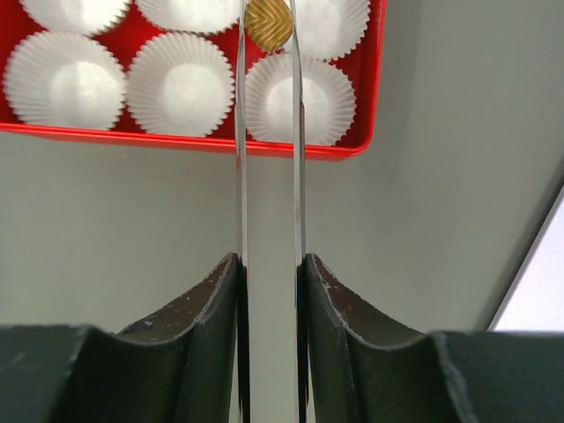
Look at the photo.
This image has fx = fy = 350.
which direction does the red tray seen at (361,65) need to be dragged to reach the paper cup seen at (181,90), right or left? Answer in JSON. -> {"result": "left"}
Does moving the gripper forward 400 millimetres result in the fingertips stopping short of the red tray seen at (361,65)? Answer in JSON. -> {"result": false}
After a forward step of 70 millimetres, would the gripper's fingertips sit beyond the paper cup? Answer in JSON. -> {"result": false}
